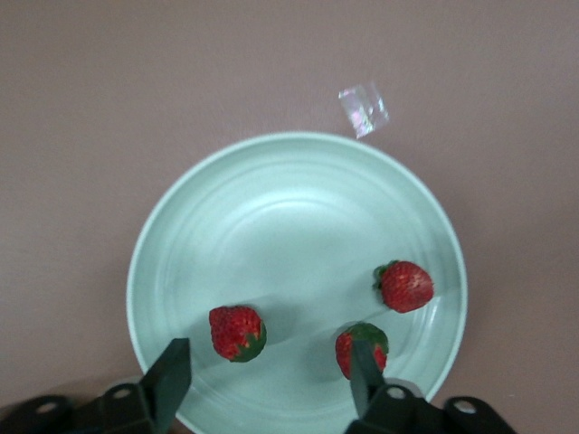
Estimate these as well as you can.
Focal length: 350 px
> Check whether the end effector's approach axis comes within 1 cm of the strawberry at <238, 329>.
nope
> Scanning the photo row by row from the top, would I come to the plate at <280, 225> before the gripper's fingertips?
yep
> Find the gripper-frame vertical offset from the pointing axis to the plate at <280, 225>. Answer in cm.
up 5 cm
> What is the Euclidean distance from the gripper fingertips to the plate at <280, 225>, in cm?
about 8 cm
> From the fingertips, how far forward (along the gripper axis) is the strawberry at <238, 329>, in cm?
about 4 cm
